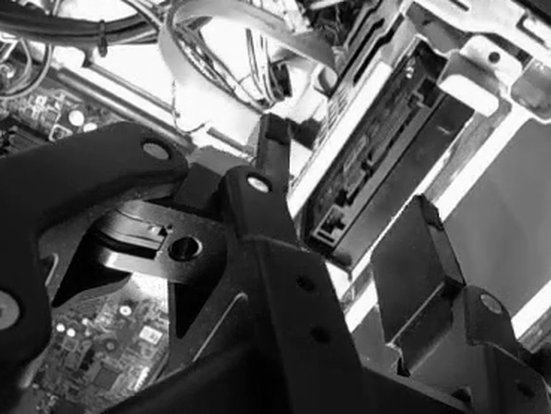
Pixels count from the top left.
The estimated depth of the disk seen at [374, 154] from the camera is 17.8 centimetres.
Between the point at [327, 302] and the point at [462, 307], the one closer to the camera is the point at [327, 302].
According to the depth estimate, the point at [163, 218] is 10.3 centimetres from the camera.
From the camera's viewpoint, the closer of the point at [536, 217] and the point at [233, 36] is the point at [536, 217].
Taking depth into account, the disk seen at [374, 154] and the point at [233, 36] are 14.9 centimetres apart.
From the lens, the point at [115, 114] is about 32.3 centimetres away.
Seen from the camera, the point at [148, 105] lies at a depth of 32.8 centimetres.
